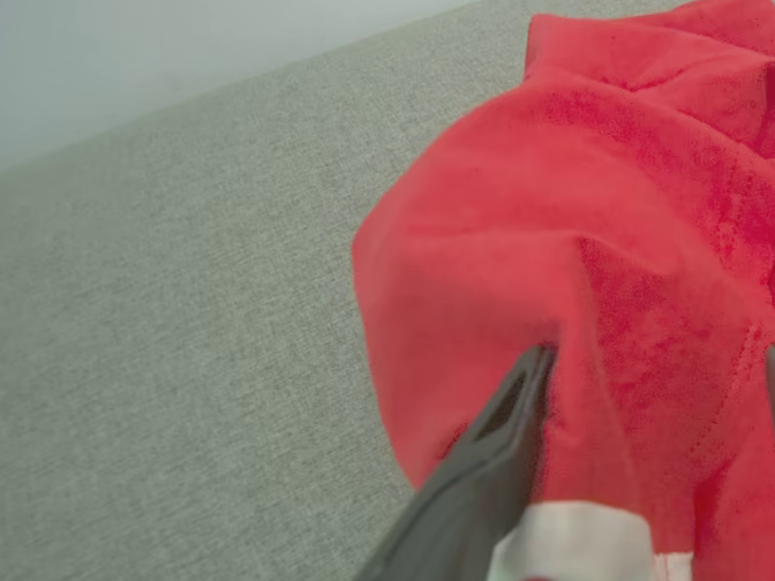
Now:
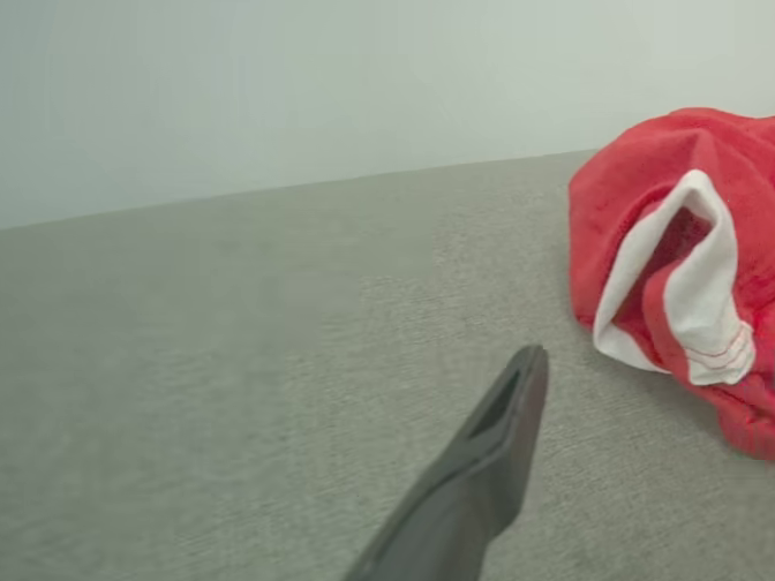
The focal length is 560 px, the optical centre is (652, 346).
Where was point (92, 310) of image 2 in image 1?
out of view
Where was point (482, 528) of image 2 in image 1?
on the gripper
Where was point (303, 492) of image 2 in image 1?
out of view
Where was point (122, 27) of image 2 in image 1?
out of view
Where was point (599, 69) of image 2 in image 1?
out of view
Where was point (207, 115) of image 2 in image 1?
out of view
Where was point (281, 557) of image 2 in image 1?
out of view
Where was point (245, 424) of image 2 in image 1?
out of view
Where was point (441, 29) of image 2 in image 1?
out of view
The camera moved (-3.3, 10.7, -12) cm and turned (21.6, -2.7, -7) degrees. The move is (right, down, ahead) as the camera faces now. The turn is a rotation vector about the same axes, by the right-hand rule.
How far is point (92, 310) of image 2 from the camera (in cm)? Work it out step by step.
In image 1: out of view, so can't triangulate
Estimated depth: about 25.5 cm
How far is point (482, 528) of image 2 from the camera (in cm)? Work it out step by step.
In image 1: it moves with the camera, so can't triangulate
Estimated depth: about 8.1 cm
